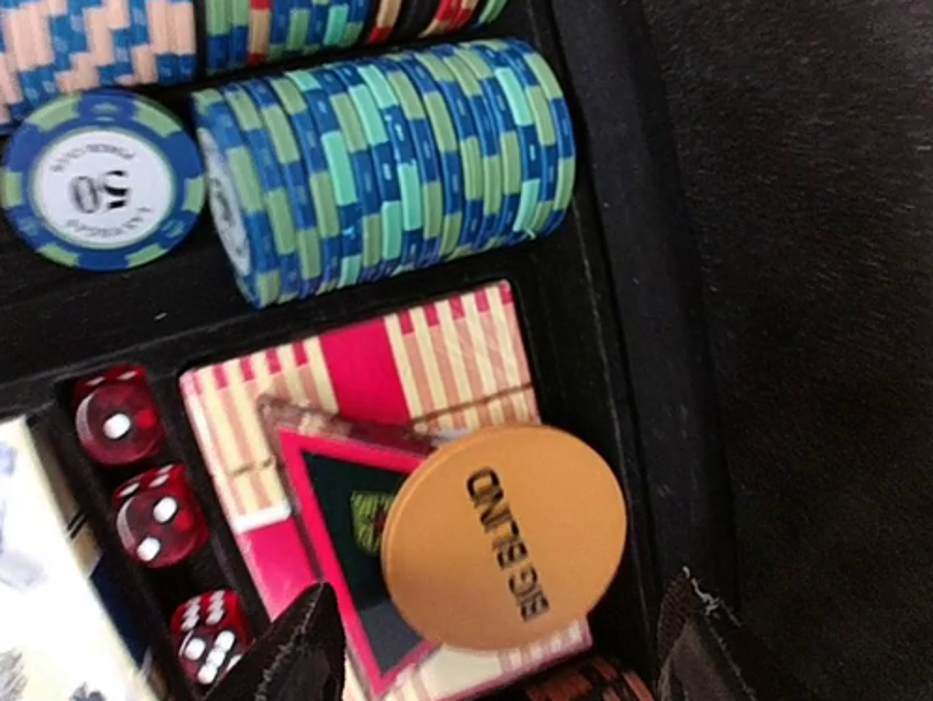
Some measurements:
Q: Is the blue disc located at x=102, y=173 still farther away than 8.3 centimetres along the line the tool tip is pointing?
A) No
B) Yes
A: A
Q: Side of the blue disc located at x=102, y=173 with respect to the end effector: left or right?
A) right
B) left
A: B
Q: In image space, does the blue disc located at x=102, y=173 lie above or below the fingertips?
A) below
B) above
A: B
